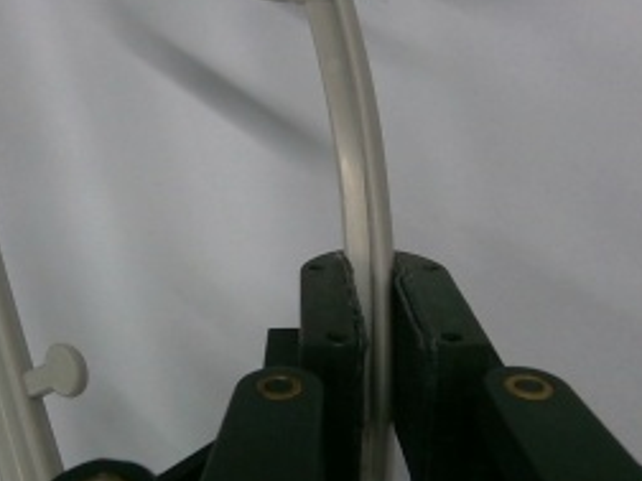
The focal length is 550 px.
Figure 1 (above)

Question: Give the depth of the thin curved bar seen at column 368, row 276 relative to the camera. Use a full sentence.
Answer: The depth at the thin curved bar seen at column 368, row 276 is 0.094m.

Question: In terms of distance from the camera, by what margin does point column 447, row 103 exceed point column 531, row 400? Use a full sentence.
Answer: Along the optical axis, point column 447, row 103 is offset behind point column 531, row 400 by 0.084m.

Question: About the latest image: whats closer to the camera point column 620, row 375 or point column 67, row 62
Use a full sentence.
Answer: Of the two, point column 620, row 375 and point column 67, row 62, the one nearest the camera is point column 620, row 375.

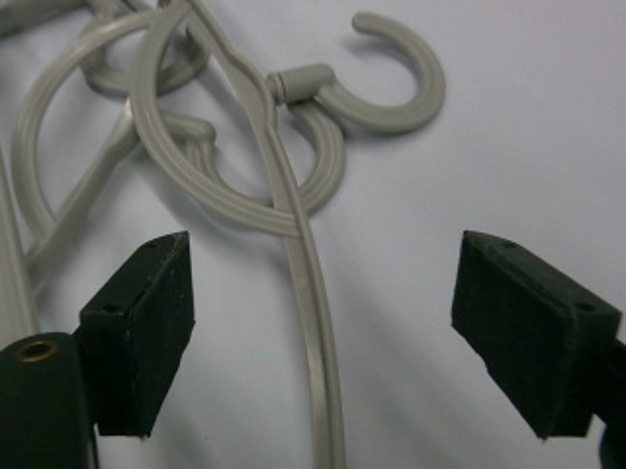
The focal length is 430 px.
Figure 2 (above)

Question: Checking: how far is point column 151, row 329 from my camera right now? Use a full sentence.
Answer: The depth of point column 151, row 329 is 0.072m.

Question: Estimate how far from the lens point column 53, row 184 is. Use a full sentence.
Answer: Seen from the camera, point column 53, row 184 lies at a depth of 0.171m.

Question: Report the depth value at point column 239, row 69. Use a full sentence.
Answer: Relative to the camera, point column 239, row 69 sits at a depth of 0.185m.

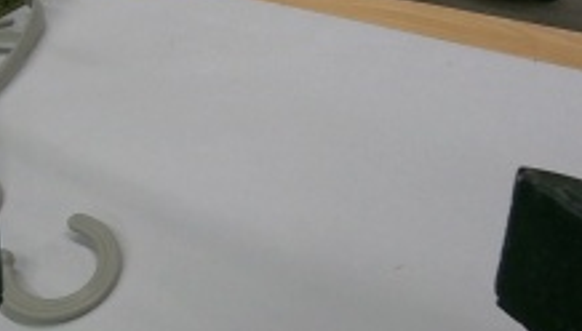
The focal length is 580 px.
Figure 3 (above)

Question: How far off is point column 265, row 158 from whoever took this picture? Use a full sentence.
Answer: The estimated depth of point column 265, row 158 from the camera is 0.347m.

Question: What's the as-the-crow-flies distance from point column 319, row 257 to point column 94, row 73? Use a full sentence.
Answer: The segment joining point column 319, row 257 and point column 94, row 73 has a length of 0.235m.

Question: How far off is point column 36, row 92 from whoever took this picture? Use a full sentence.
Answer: From where the picture was taken, point column 36, row 92 is about 0.400m away.

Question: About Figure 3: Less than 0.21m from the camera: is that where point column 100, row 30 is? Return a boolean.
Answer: False

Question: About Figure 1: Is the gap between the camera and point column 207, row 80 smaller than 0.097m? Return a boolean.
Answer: False

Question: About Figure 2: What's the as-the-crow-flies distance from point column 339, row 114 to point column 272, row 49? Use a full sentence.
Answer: The vector from point column 339, row 114 to point column 272, row 49 has a length of 0.055m.

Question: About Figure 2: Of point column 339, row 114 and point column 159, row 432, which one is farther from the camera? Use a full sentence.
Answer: Of the pair point column 159, row 432 and point column 339, row 114, the one farther out is point column 339, row 114.

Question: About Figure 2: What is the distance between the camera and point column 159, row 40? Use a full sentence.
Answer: Point column 159, row 40 appears at a camera distance of 0.176m.

